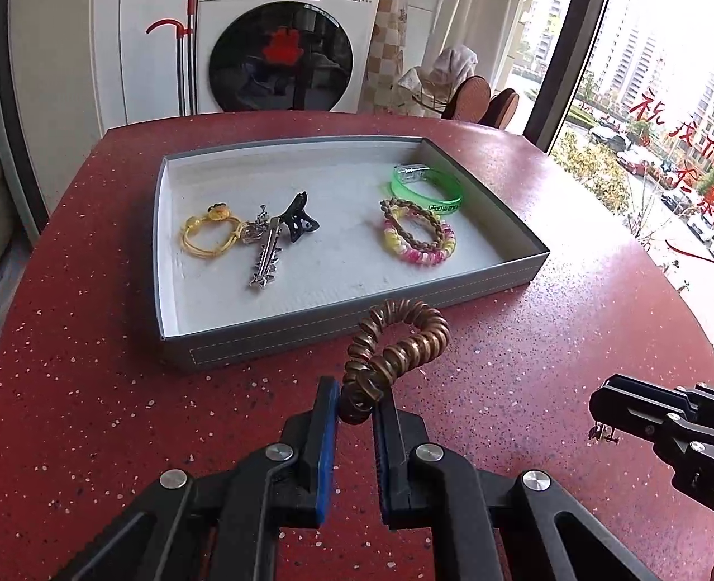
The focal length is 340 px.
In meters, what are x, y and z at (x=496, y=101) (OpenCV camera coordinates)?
(0.428, -0.583, 0.885)

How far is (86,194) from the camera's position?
0.917ft

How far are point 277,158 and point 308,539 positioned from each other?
1.057 ft

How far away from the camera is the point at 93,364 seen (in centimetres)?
16.8

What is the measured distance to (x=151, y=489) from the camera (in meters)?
0.06

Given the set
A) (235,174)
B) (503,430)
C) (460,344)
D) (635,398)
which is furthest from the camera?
(235,174)

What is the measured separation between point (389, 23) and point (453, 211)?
1.16 metres

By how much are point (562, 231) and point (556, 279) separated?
109 millimetres

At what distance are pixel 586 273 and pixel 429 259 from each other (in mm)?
201

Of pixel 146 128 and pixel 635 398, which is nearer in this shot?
pixel 635 398

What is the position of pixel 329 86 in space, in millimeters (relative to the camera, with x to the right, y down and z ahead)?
(-100, -741, 1097)

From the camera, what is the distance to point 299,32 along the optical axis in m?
0.90

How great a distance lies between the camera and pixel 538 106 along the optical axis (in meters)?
0.93

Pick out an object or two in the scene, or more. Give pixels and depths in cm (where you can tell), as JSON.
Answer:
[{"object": "window", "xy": [687, 83]}, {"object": "green wristband", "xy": [427, 189]}, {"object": "brown spiral hair tie", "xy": [396, 343]}, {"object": "beaded bracelet", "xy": [419, 242]}, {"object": "grey tray", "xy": [315, 326], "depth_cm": 19.3}, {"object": "washing machine", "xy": [285, 38], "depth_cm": 90.0}]

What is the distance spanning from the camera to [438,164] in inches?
14.52

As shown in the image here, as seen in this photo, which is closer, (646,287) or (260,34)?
(646,287)

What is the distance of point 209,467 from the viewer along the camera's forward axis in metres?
0.15

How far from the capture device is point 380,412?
0.10 m
